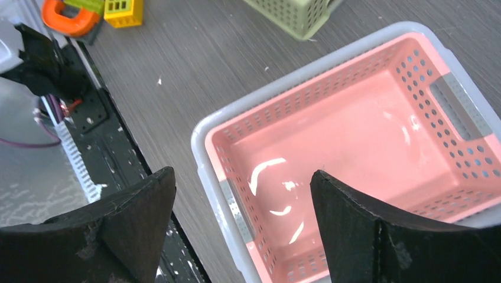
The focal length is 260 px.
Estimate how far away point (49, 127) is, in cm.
52.2
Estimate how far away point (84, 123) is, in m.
0.497
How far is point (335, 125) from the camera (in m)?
0.391
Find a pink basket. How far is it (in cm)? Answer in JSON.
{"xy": [360, 125], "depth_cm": 38.5}
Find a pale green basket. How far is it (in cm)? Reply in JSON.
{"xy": [299, 16], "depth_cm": 39.6}
